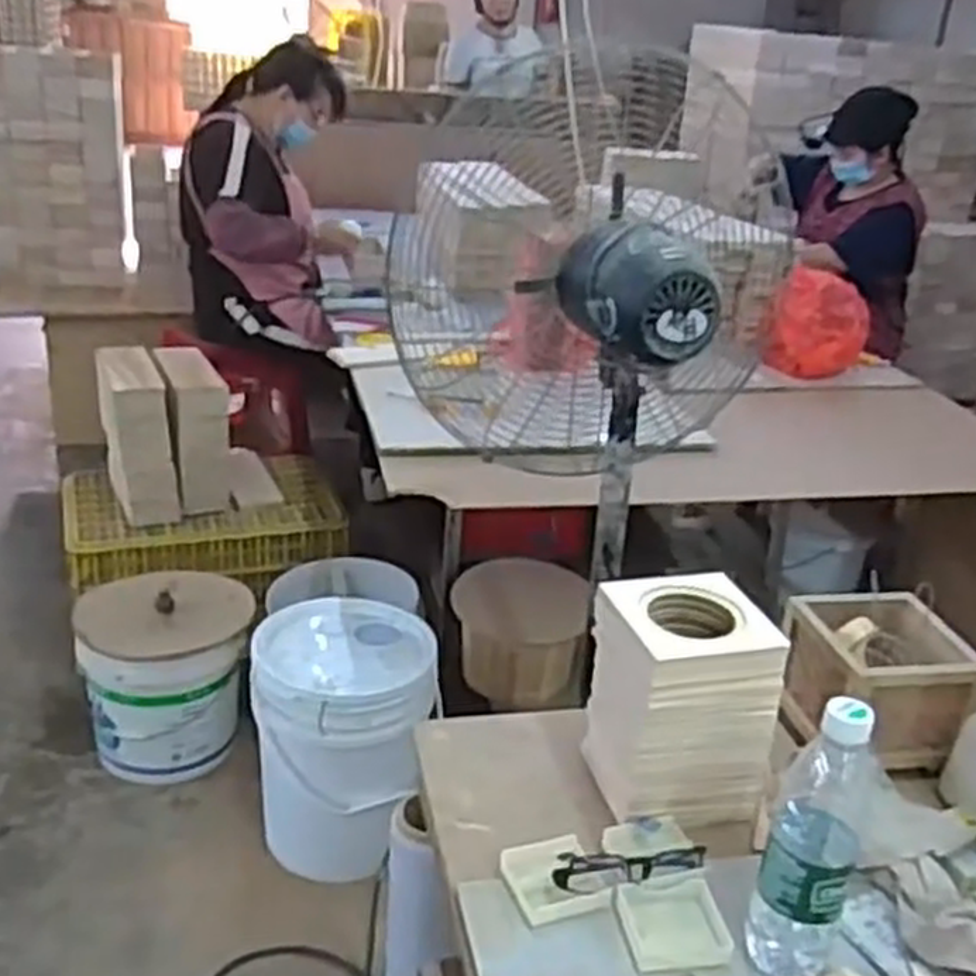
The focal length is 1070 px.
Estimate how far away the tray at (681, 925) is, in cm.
84.0
